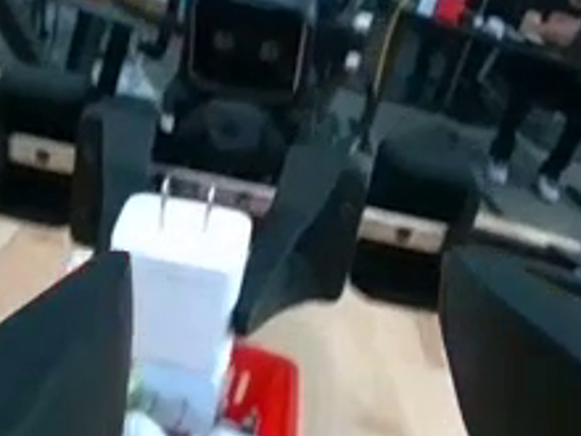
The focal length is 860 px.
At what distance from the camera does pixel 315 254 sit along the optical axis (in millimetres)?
305

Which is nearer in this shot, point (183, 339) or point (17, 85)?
point (183, 339)

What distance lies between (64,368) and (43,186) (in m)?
0.273

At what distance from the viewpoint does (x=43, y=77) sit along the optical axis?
1.042 ft

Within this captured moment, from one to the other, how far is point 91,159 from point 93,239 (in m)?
0.028

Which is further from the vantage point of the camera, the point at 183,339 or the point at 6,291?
the point at 6,291

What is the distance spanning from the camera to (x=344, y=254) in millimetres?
312

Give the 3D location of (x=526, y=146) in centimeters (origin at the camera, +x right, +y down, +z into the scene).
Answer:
(117.0, -36.5, 438.8)

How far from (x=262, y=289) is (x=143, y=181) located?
0.062 m

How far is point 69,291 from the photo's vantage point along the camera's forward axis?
9.2cm

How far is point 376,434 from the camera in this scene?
482 millimetres

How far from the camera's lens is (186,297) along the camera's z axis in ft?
0.822

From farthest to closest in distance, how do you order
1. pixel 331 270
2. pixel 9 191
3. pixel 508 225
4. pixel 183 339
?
pixel 508 225 → pixel 9 191 → pixel 331 270 → pixel 183 339

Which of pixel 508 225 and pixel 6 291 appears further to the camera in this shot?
pixel 508 225

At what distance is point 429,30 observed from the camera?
4314 millimetres

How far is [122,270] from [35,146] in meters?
0.242

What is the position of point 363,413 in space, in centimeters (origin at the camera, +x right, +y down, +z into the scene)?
(3.9, 10.8, 49.7)

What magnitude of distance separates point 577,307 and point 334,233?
217 mm

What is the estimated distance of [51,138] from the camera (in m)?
0.326

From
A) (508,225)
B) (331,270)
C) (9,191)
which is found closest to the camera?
(331,270)

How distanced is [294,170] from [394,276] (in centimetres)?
6.1

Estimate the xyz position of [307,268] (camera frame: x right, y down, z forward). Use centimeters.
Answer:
(0.5, 1.7, 30.7)

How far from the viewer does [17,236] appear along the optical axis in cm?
55.1
